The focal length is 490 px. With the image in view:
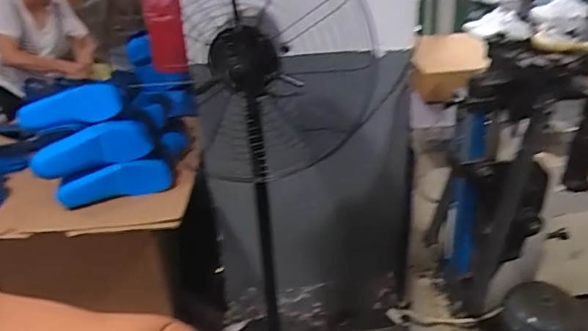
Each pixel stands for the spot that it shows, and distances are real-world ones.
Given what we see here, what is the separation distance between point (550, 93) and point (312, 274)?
967 mm

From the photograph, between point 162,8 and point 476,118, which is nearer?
point 476,118

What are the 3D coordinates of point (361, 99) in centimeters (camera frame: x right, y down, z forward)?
(14.8, -14.3, 106.2)

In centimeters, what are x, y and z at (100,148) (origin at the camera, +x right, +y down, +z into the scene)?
(-52.1, -4.6, 131.7)

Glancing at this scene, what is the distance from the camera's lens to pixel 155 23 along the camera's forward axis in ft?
5.12

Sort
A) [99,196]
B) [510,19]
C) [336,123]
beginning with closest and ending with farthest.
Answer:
[336,123] < [99,196] < [510,19]

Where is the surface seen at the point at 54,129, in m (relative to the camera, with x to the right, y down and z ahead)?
(-0.673, -0.102, 1.373)

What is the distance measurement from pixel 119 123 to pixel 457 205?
2.997 ft

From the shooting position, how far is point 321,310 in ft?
5.62

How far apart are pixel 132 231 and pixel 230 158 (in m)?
0.33

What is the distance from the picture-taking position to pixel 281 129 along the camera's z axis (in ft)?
3.74

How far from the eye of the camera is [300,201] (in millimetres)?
1480

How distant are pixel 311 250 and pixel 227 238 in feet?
0.93

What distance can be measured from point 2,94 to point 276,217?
1673 mm

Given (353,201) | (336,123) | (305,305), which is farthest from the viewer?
(305,305)

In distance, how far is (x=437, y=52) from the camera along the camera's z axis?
52.63 inches

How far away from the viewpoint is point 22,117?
4.578 ft

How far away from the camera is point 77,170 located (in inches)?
51.44

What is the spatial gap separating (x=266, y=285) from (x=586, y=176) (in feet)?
3.35

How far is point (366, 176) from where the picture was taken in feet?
4.68

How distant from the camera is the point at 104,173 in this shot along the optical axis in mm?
1298

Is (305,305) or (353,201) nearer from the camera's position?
(353,201)

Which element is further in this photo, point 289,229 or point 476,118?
point 289,229
